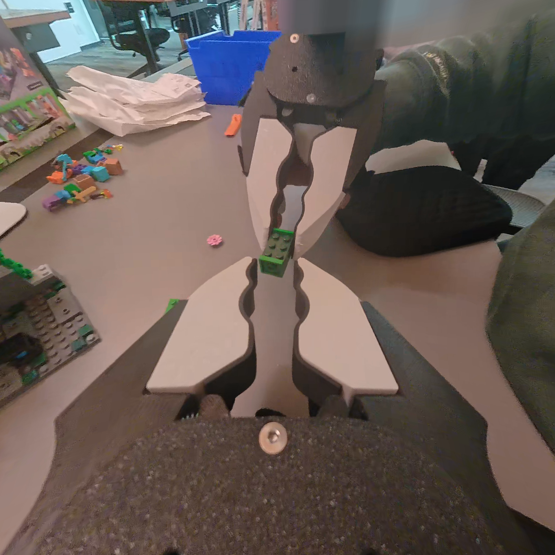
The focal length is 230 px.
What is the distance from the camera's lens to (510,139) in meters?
0.733

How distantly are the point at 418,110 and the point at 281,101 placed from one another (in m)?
0.156

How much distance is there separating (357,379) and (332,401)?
0.011 m

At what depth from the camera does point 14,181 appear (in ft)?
1.079

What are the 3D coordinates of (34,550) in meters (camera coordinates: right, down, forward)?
(-0.040, 0.045, 0.038)

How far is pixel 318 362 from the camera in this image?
7.0 cm

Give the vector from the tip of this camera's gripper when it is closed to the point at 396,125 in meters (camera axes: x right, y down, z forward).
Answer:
(0.119, -0.141, 0.086)

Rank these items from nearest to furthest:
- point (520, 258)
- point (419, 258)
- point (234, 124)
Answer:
point (520, 258)
point (419, 258)
point (234, 124)

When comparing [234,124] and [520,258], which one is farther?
[234,124]

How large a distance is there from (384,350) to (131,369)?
2.99 inches

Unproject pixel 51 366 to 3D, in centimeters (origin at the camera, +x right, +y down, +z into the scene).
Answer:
(-16.5, 6.5, 17.0)

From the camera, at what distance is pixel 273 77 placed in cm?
15.6

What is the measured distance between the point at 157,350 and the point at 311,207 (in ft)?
0.410

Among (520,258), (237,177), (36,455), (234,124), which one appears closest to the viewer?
(36,455)

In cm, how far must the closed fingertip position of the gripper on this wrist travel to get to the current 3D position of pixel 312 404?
9.8

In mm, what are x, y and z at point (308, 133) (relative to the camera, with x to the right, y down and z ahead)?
(23, -108, 175)

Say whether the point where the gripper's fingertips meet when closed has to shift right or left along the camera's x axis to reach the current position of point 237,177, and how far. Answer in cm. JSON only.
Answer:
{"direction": "left", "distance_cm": 5.6}

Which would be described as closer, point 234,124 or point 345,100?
point 345,100

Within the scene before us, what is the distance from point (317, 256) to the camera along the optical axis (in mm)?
238

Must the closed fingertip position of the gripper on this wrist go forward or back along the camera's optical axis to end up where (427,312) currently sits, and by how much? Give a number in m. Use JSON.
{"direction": "forward", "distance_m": 0.054}

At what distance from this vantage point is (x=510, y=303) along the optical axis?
171 mm

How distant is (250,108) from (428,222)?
19.8cm

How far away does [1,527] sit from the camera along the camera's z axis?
12.3 centimetres

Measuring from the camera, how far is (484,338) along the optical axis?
0.600ft

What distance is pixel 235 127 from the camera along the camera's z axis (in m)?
0.415

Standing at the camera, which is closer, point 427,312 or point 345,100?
point 345,100

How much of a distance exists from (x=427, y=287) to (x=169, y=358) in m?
0.222
